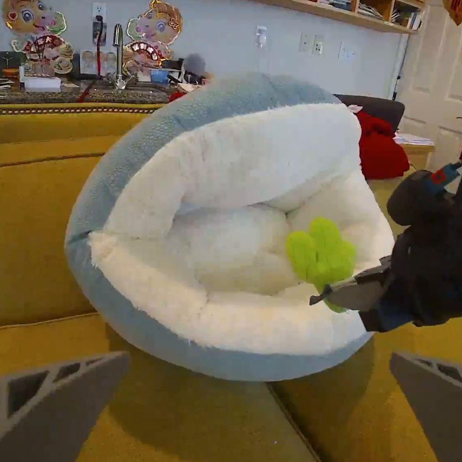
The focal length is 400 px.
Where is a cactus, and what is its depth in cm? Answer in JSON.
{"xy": [323, 253], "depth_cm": 39.5}
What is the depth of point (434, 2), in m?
2.470
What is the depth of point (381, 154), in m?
0.927
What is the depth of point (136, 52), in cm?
189.5
